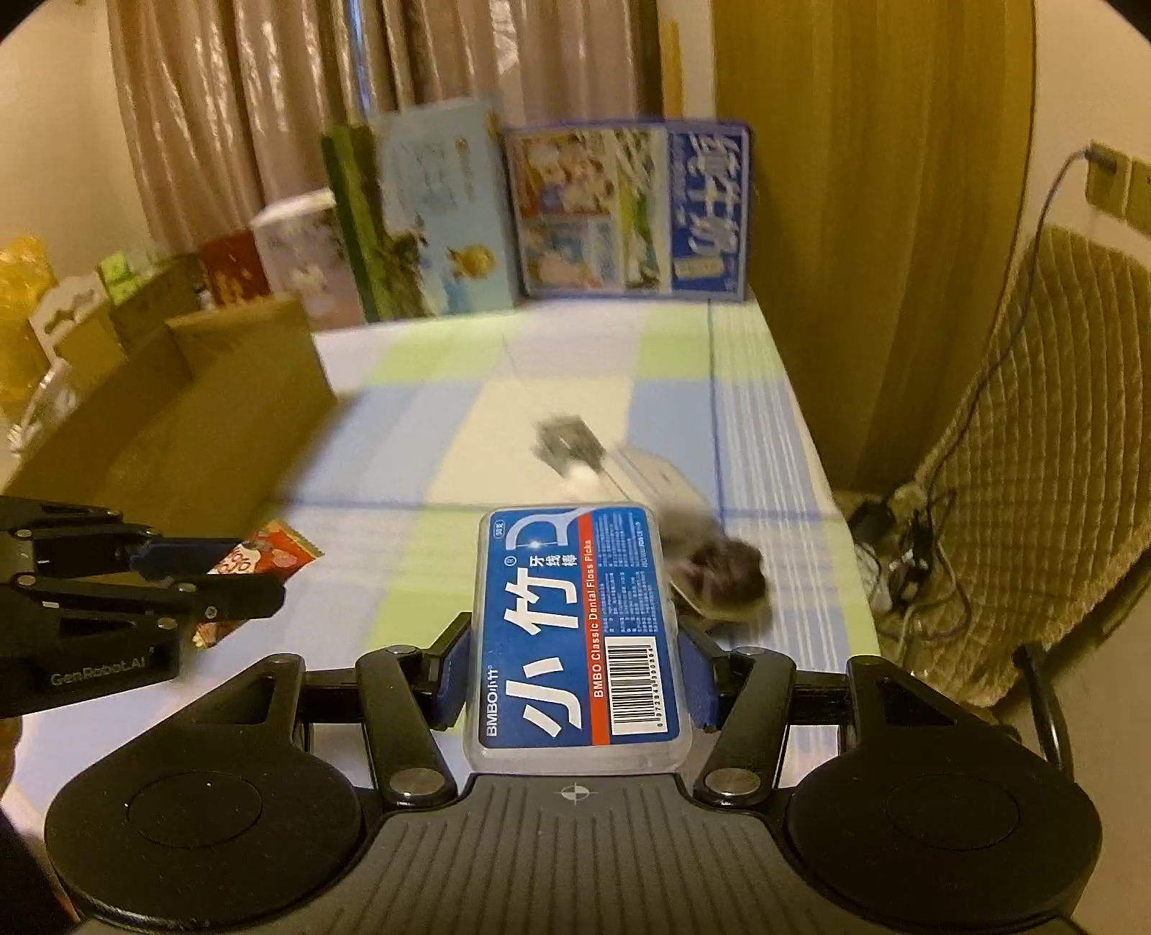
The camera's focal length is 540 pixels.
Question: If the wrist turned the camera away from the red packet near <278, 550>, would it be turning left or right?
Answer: right

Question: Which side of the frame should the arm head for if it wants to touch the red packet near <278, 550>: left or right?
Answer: left

